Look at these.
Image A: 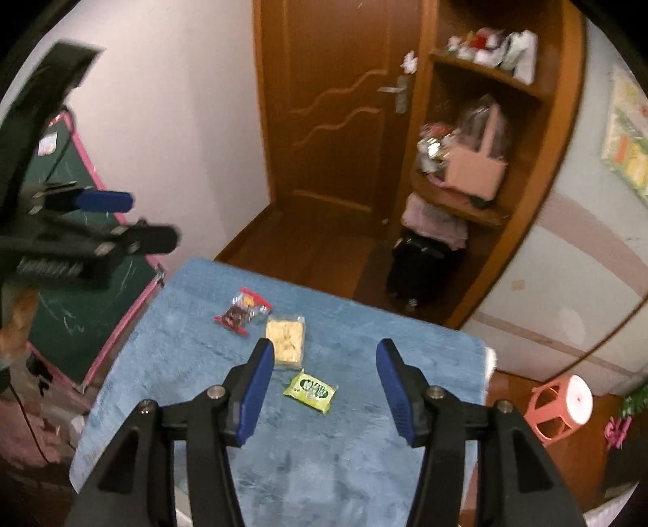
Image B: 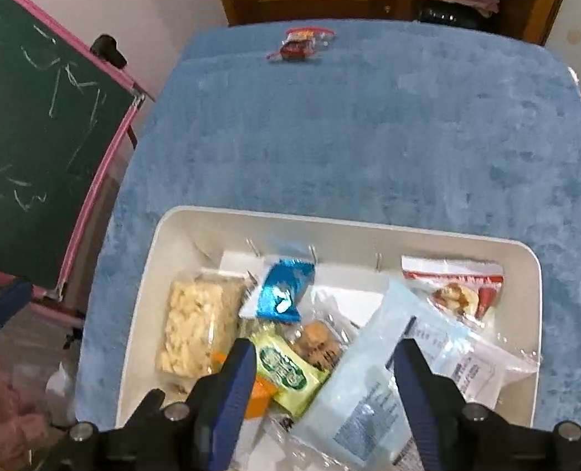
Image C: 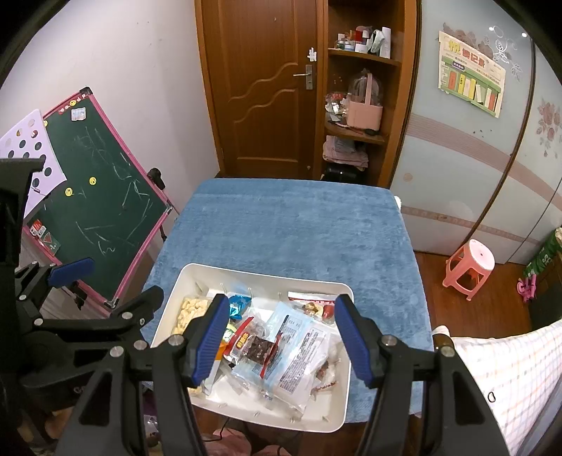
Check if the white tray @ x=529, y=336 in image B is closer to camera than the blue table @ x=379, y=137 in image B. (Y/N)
Y.
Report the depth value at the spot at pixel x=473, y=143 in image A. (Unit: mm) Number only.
561
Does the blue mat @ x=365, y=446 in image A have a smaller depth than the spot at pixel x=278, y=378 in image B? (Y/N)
N.
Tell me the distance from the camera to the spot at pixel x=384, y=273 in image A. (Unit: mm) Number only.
1385
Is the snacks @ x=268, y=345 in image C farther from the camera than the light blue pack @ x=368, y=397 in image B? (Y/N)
Y.
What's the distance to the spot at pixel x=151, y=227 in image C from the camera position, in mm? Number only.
756
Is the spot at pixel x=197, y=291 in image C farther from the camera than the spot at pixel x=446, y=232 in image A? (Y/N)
N.
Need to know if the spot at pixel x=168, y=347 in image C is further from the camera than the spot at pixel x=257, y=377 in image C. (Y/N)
N.
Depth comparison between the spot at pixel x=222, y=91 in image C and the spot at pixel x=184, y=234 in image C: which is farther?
spot at pixel x=222, y=91 in image C
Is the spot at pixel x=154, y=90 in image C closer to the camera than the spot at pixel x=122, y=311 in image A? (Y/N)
N.
